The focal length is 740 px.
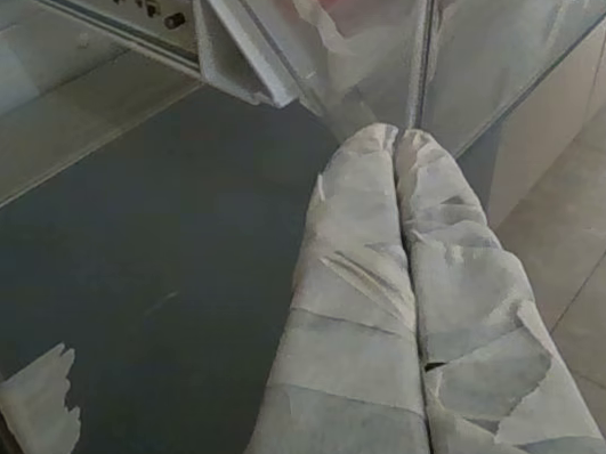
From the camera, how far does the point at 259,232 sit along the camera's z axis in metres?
0.492

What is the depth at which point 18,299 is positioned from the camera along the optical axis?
37.0cm

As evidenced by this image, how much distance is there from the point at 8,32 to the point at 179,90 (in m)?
0.091

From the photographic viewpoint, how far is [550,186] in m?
1.582

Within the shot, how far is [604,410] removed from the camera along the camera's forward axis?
1.191 metres

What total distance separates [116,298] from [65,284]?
0.039m

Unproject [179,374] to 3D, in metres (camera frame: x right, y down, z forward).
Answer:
(-0.081, 0.098, 0.503)

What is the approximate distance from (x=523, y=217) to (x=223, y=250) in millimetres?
1160

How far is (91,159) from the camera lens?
1.192 ft

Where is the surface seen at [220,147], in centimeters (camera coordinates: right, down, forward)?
(-4.6, -4.6, 42.8)

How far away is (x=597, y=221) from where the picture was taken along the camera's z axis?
1.495m

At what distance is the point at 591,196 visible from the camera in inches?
61.11

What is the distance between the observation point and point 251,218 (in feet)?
1.567

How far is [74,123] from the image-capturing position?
378 millimetres

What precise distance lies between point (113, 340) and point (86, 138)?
127 mm

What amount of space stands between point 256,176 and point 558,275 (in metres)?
1.076

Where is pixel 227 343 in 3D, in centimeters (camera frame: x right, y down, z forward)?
(-5.2, 8.2, 53.1)

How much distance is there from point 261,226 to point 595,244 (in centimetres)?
114.0
